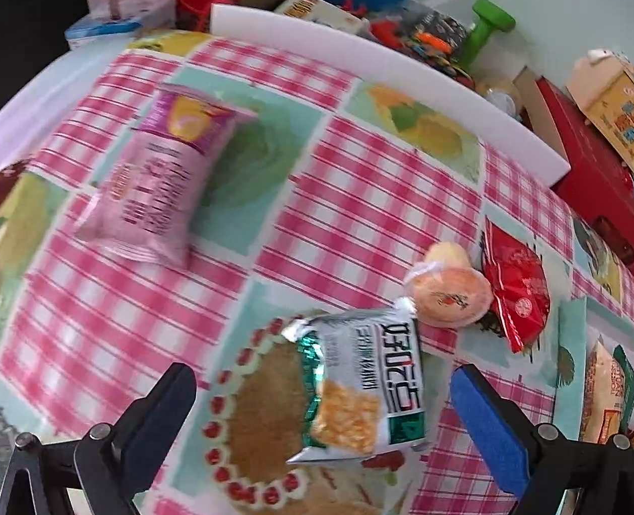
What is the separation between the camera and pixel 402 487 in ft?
0.406

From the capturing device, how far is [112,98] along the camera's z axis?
169mm

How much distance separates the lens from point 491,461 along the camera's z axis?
0.067 metres

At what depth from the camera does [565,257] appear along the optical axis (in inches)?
8.49

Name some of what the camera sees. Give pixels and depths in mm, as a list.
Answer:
- orange jelly cup (448, 295): 144 mm
- red packet (519, 290): 137 mm
- checked tablecloth (363, 215): 181 mm
- pink packet (157, 175): 128 mm

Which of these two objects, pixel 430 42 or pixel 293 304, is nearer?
pixel 293 304

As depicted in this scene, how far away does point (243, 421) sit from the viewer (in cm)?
12.4

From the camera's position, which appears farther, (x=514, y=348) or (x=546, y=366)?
(x=546, y=366)

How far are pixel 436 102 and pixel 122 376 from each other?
0.313 m

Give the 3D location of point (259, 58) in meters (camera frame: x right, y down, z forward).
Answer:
(-0.045, -0.157, 0.204)

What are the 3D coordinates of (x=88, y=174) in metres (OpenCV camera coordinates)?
(-0.143, -0.055, 0.150)

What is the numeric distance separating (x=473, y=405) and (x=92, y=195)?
0.707ft

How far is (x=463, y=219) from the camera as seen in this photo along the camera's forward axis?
0.197m

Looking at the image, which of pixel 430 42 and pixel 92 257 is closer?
pixel 92 257

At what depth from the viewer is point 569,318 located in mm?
181

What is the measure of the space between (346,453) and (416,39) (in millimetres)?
488

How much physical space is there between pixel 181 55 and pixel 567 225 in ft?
1.238

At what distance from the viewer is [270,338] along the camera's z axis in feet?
0.472
